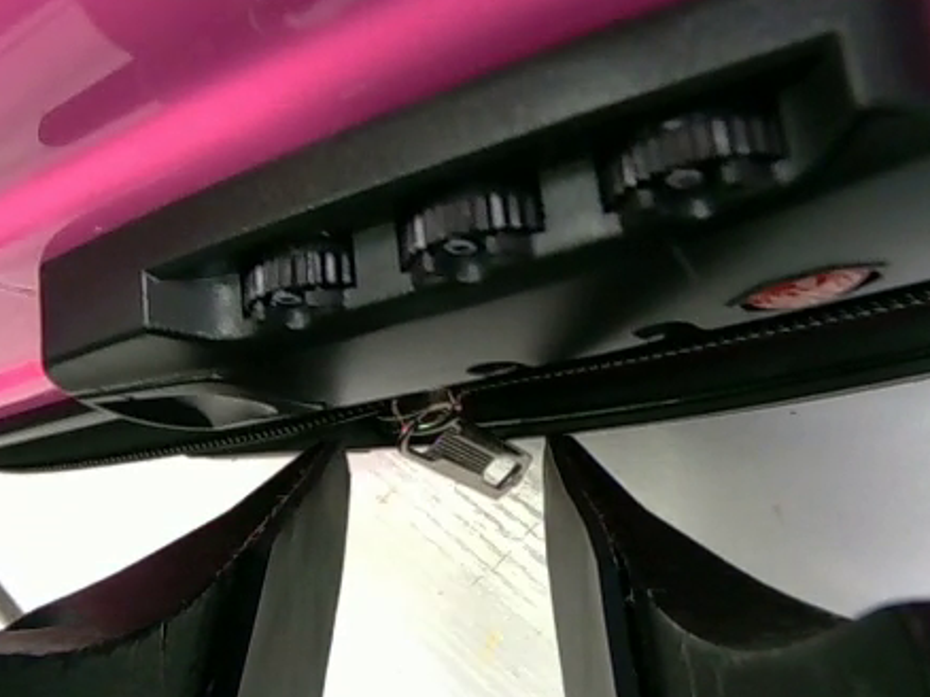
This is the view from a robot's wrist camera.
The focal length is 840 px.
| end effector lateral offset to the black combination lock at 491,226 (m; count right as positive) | 0.007 |
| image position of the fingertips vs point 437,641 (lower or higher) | higher |
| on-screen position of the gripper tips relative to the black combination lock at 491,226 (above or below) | below |
